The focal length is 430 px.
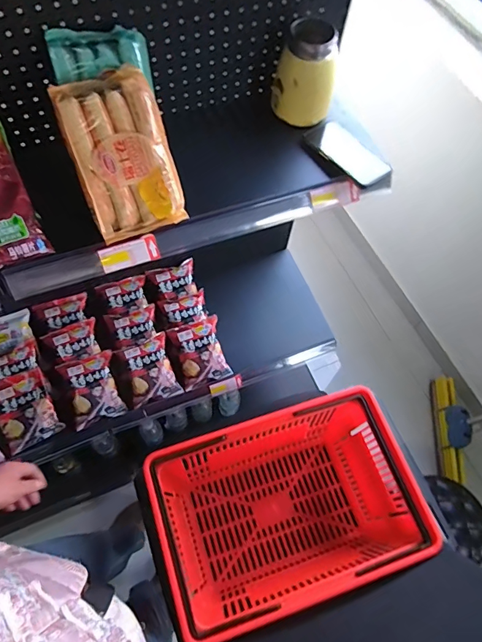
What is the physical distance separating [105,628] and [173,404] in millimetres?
776

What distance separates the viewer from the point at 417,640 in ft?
1.949

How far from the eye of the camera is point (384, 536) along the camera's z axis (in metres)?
0.828

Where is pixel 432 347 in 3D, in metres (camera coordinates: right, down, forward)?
(0.706, 0.101, 1.586)

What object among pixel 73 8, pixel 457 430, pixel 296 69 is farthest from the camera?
pixel 457 430

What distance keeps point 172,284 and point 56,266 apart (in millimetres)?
533

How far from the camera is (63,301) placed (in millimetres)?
1130

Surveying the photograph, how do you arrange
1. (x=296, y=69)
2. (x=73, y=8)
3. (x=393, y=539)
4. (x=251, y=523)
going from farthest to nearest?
(x=251, y=523)
(x=393, y=539)
(x=296, y=69)
(x=73, y=8)

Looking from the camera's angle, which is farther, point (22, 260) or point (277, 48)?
point (277, 48)

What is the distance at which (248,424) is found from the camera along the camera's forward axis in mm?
829

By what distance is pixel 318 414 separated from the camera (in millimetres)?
892

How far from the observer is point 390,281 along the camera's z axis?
166.7cm

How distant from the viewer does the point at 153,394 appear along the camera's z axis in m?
1.108

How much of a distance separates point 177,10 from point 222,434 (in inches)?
27.72

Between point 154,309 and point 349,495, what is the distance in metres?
0.682

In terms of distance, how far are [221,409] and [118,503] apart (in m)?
0.461

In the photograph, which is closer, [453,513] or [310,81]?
[310,81]

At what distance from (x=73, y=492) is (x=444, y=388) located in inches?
50.11

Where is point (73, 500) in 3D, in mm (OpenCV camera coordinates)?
(-508, 548, 1268)

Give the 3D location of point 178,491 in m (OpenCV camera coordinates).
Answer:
(-0.137, 0.376, 0.922)

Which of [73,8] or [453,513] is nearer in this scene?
[73,8]

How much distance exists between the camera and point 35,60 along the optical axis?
63.8cm

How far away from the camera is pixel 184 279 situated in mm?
1199
